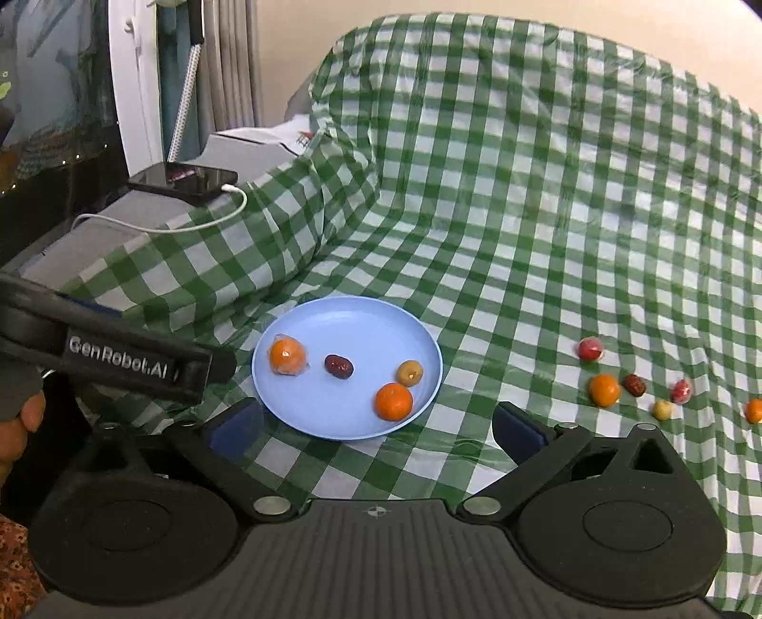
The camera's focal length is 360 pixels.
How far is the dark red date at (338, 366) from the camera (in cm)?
39.6
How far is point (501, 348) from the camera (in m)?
0.42
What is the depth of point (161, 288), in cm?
30.9
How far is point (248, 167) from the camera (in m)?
0.45
